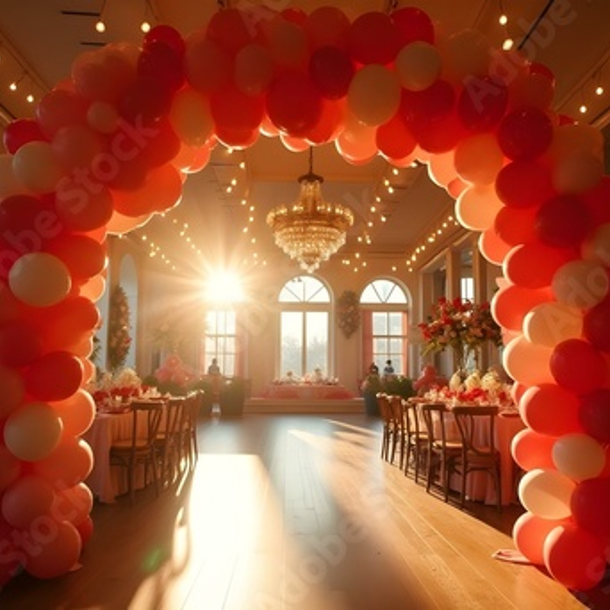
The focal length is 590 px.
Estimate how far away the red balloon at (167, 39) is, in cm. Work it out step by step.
Opposite edges: (145, 33), (185, 47)
Physical size: about 26.5 cm
Size in the image = sqrt((185 - 145)^2 + (47 - 33)^2) = 42 px
Depth = focal length * physical size / size in the image = 590 * 26.5 / 42 = 372.3 cm
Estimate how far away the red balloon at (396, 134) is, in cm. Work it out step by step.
Opposite edges: (384, 124), (405, 158)
Physical size: about 26.8 cm
Size in the image = sqrt((405 - 384)^2 + (158 - 124)^2) = 40 px
Depth = focal length * physical size / size in the image = 590 * 26.8 / 40 = 395.3 cm
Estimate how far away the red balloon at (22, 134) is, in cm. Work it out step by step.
Opposite edges: (3, 142), (40, 126)
Physical size: about 26.1 cm
Size in the image = sqrt((40 - 3)^2 + (142 - 126)^2) = 40 px
Depth = focal length * physical size / size in the image = 590 * 26.1 / 40 = 385.0 cm
